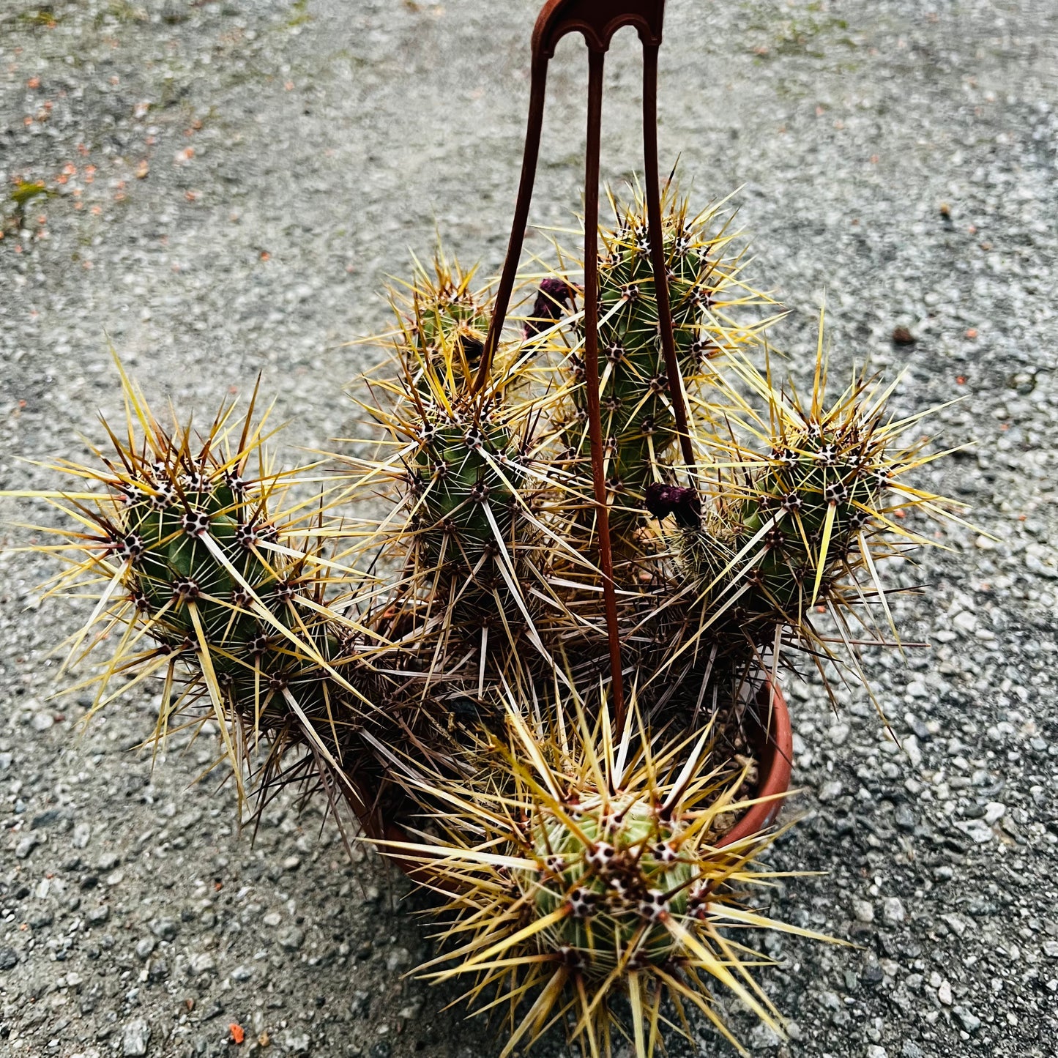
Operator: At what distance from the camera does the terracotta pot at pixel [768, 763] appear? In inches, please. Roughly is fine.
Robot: ~21in
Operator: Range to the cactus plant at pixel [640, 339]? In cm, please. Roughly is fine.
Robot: ~49cm
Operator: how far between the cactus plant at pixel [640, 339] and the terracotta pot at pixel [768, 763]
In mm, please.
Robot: ~168mm
